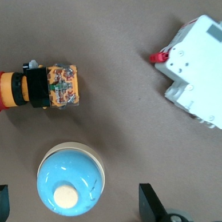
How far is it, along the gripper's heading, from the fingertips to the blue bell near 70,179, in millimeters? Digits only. 17
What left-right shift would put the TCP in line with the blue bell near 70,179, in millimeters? left: 3
